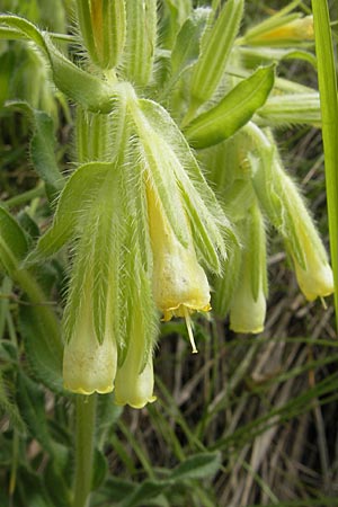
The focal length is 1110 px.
So how far away from us is the lance-shaped leaf at column 193, row 189 in this picture?

13.9 centimetres

What's the overall length of the flower tube at column 175, row 269?

2.1 centimetres

Could you tell me the width of the flower bud at column 281, row 32?

0.6 centimetres

Estimate the distance from the camera to the flower tube at column 175, row 269.

13.3 centimetres

Roughly how long would you say the lance-shaped leaf at column 193, row 189 is?

2.3 centimetres

